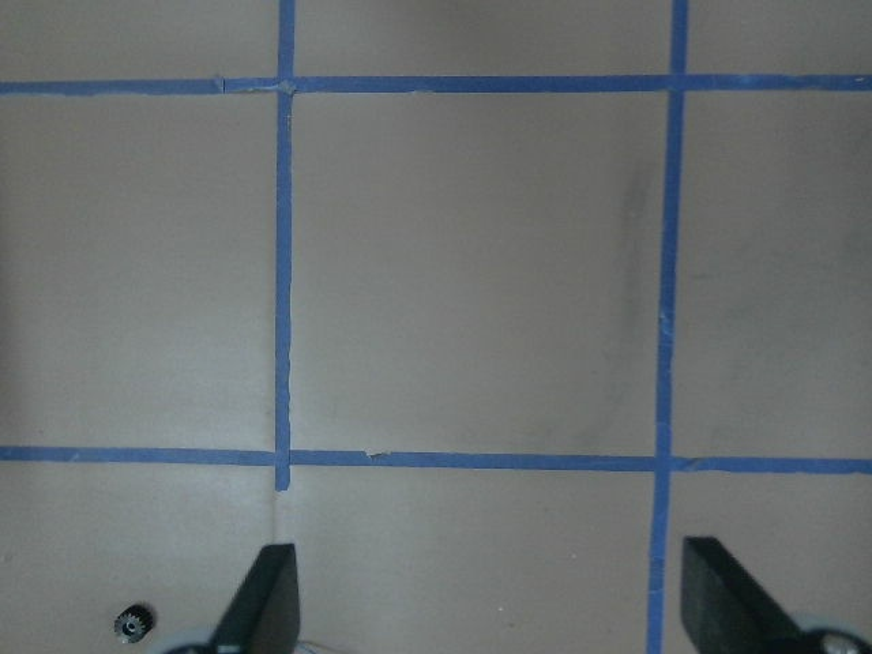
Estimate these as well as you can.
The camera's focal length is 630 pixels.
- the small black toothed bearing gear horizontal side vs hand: left
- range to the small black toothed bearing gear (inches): 16.6
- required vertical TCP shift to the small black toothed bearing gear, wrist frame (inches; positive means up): -6.5
